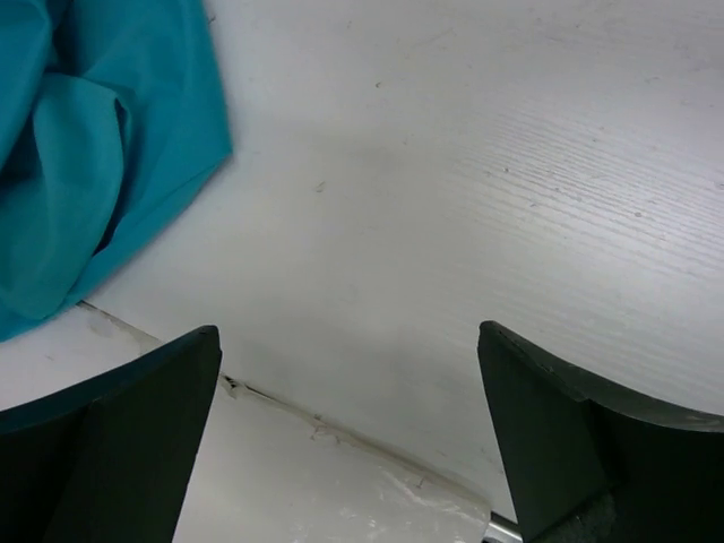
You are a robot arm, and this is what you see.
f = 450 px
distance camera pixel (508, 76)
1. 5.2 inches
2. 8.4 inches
2
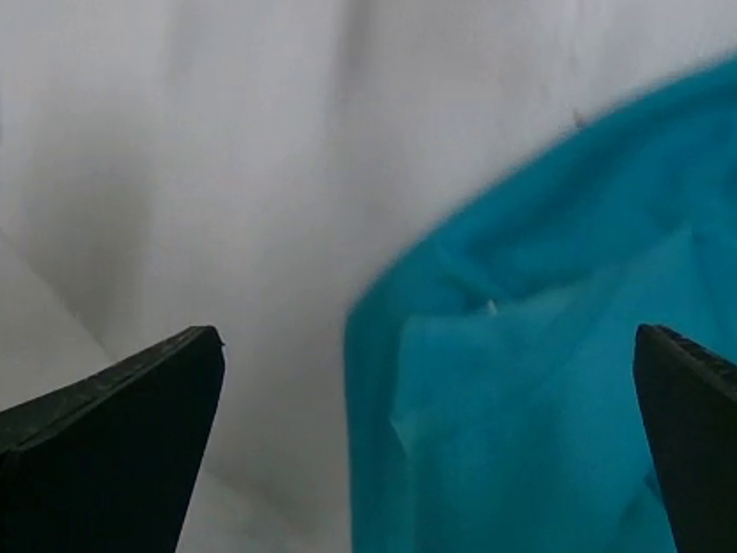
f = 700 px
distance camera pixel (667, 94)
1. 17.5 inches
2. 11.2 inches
2
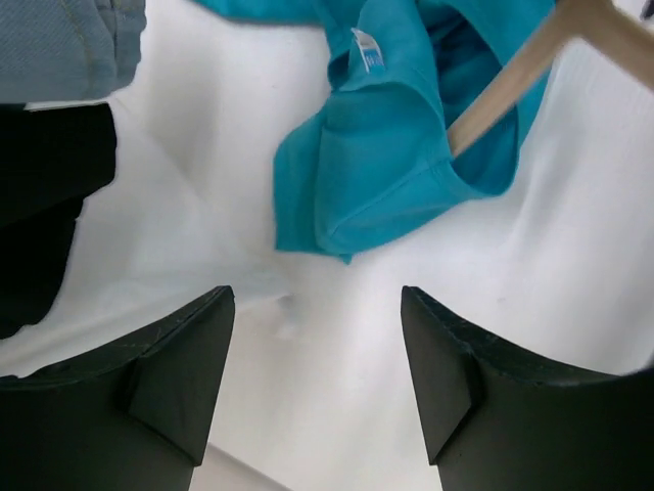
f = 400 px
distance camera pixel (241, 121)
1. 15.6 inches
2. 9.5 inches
1
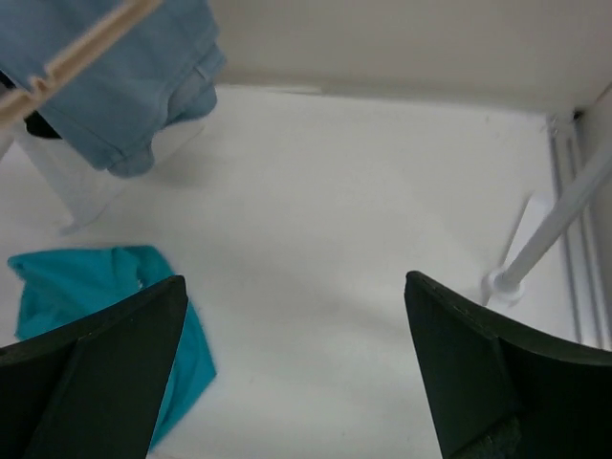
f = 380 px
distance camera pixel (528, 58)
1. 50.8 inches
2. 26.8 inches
2
